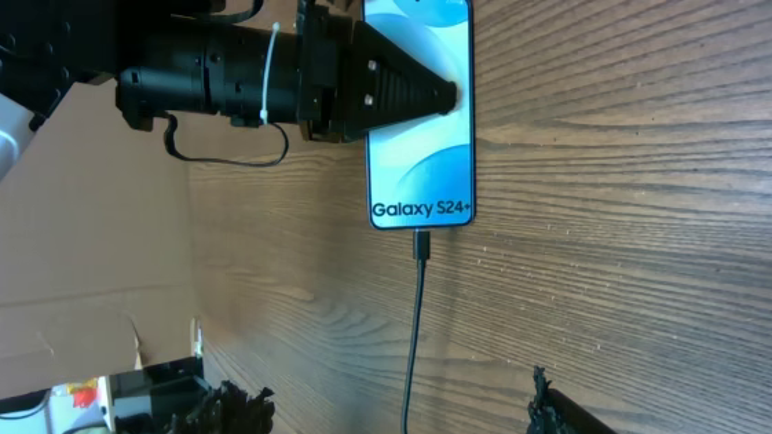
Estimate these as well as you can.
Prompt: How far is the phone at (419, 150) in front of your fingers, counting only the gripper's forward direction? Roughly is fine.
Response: Around 24 cm to go.

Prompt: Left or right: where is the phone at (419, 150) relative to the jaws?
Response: My answer: right.

